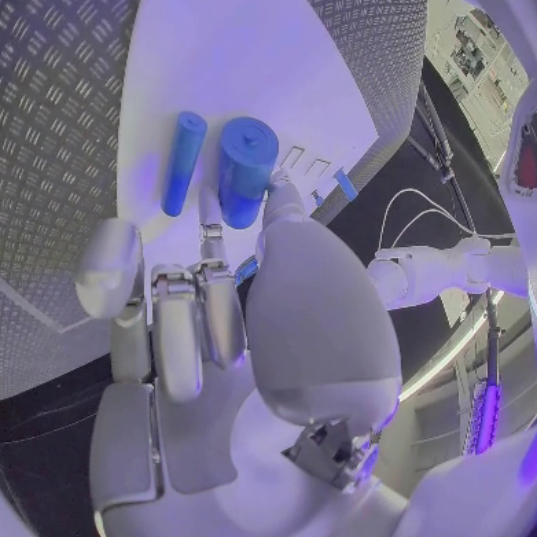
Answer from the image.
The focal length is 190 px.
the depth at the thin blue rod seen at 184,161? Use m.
Approximately 0.085m.
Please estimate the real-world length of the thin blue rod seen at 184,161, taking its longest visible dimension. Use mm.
I make the thin blue rod seen at 184,161 about 53mm.
